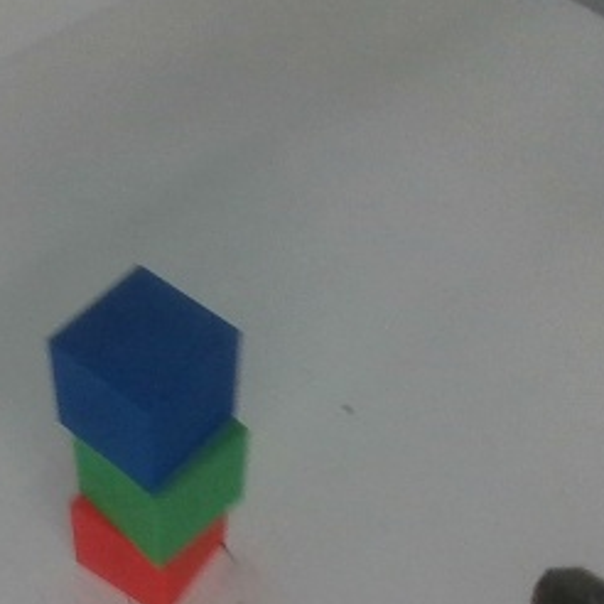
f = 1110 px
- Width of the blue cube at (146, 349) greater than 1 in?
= Yes.
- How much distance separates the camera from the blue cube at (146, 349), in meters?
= 0.396
